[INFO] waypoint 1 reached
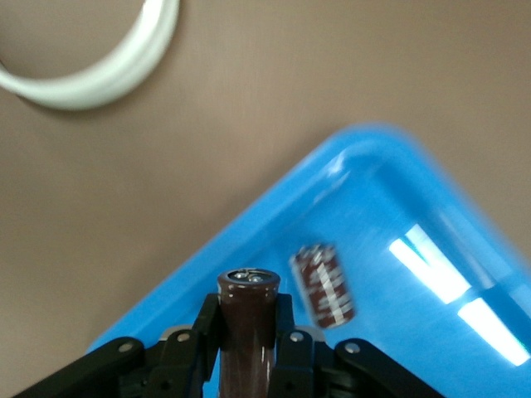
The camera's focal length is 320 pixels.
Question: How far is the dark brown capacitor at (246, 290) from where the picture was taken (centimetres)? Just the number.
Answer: 14.2

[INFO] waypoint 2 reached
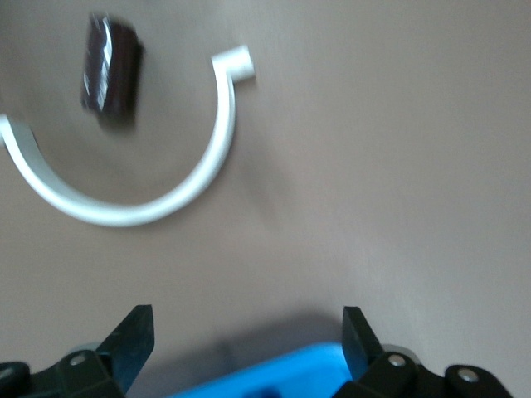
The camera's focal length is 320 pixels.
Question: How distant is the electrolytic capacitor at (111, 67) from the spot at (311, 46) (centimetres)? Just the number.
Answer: 13.8

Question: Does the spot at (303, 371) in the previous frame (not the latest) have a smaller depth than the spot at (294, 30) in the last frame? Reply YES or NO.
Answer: YES.

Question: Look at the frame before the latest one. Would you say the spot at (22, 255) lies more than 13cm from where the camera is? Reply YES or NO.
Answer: YES.

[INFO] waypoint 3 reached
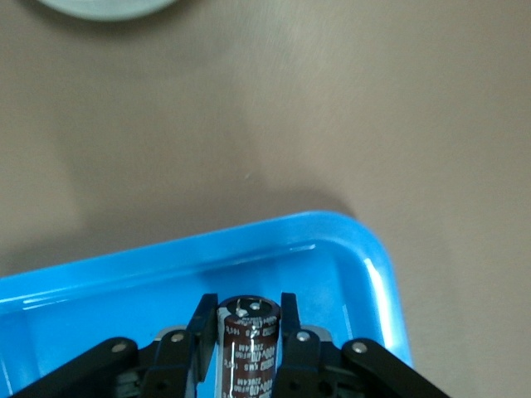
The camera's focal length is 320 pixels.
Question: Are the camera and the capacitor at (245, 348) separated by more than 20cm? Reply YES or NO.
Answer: NO.

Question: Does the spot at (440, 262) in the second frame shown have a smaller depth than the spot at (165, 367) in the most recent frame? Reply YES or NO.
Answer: NO.

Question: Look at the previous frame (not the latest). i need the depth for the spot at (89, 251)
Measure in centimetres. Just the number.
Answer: 24.9

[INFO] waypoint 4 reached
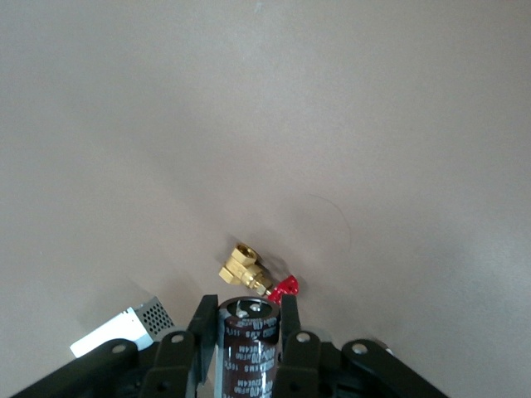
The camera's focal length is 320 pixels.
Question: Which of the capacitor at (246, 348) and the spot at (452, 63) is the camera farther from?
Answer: spot at (452, 63)

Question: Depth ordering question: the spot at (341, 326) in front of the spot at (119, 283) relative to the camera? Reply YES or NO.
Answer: YES.

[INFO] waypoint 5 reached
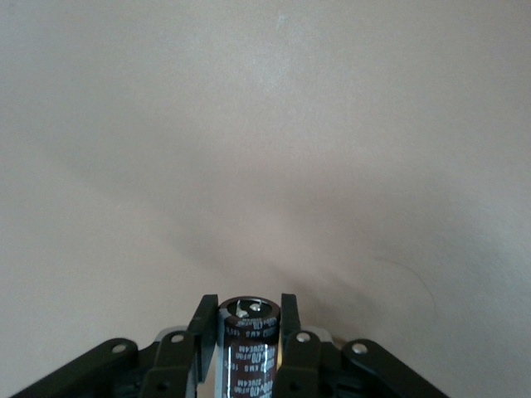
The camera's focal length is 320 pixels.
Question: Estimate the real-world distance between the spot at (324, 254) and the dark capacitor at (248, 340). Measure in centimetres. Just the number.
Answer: 11.6

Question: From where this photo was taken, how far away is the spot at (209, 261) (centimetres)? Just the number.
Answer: 25.9

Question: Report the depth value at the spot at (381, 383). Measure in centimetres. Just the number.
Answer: 9.3

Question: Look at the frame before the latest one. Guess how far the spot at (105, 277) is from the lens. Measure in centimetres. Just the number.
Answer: 36.6

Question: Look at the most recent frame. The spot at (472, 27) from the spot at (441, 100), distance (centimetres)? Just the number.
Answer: 4.6

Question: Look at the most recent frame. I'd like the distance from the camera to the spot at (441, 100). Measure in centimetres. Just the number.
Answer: 20.7

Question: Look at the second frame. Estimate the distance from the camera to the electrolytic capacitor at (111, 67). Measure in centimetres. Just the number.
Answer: 21.1

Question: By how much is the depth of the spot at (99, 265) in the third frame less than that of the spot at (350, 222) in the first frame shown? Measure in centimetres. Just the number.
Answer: 6.0

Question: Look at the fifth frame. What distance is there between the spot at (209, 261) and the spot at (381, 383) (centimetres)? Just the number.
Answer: 18.4

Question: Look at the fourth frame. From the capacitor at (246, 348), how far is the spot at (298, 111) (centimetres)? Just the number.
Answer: 22.0

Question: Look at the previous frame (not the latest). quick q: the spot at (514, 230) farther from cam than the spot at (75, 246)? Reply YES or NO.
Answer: NO.

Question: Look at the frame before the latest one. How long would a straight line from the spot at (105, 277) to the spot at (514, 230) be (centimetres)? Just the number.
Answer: 41.1

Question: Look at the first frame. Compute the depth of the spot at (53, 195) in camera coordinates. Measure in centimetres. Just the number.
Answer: 23.9

